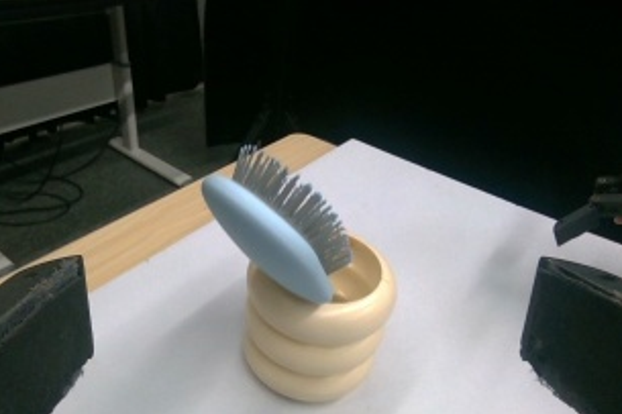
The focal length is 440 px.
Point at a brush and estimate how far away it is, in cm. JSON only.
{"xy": [280, 223], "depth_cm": 18.6}
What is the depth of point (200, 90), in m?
2.503
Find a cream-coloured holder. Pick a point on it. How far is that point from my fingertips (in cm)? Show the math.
Where the fingertips would meet: at (304, 272), depth ≈ 11.4 cm
Cream-coloured holder: at (311, 347), depth ≈ 28.6 cm
Ahead = object depth - fingertip depth = 28.6 - 11.4 = 17.2 cm
Right of the fingertips ≈ 1.9 cm
Down from the fingertips ≈ 6.0 cm
Total distance = √(ahead² + right² + down²) = √(17.2² + 1.9² + 6.0²) = 18.3 cm
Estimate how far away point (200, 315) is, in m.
0.384
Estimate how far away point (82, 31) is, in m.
1.597
